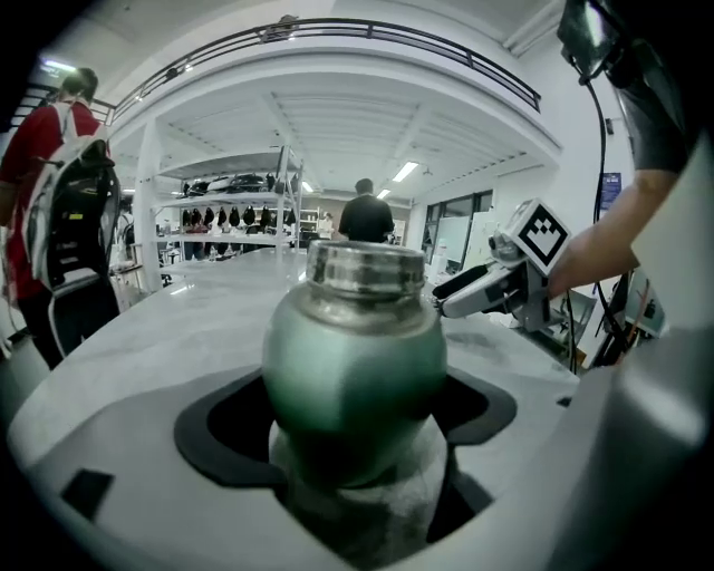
When you look at this photo, can you tell me which of the two, the spot at pixel (358, 202) or the spot at pixel (476, 254), is positioned farther away from the camera that took it? the spot at pixel (476, 254)
When you look at this photo, can you tell me which of the two, the spot at pixel (266, 213) or the spot at pixel (245, 311), is positioned farther away from the camera that took it? the spot at pixel (266, 213)
When you look at this photo, can you tell me which of the two, the spot at pixel (461, 168) or the spot at pixel (358, 205), is positioned farther away from the camera that took it? the spot at pixel (461, 168)
What's the depth to the spot at pixel (227, 173) (feet)? No need to be exact. Don't use digits. five feet
What's the 3D distance the spot at pixel (476, 254) to the spot at pixel (461, 168) (feet)? No need to be exact. Don't use digits. seven feet
Give an estimate of the distance between the spot at pixel (358, 202) and the spot at pixel (227, 173). I need it in feet. No need to be exact. Don't use digits. six feet
